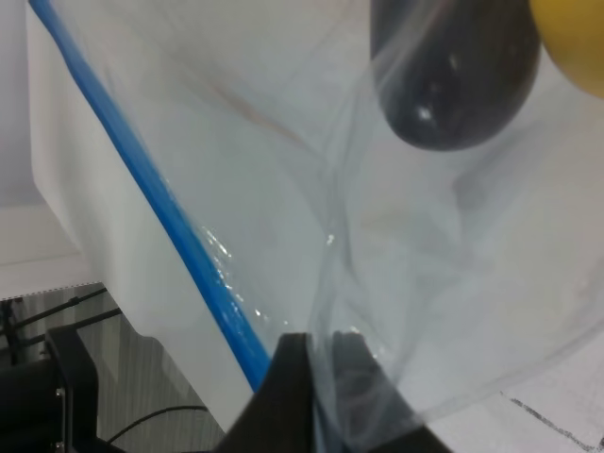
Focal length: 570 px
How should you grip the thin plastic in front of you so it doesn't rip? Pinch it gently and avoid sharp tugs.
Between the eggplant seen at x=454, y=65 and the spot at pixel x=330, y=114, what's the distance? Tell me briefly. About 10.8 cm.
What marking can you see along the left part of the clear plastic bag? A solid blue stripe runs diagonally along it.
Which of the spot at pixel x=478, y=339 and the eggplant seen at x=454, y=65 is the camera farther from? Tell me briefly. The spot at pixel x=478, y=339.
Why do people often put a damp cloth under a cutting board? To stop it slipping.
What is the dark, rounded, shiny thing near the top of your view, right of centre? It looks like an eggplant.
